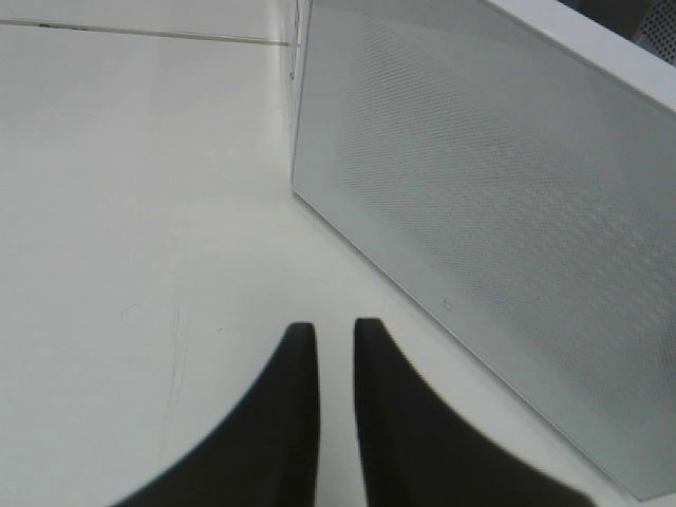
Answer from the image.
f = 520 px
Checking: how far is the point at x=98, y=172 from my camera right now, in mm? That's 475 mm.
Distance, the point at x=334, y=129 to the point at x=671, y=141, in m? Approximately 0.224 m.
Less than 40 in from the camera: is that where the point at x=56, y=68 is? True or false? True.
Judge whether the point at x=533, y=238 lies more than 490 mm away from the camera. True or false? False.
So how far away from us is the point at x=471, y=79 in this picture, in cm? It's 27.8 cm away.
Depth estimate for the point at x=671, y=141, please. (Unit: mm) Estimated at 221 mm.
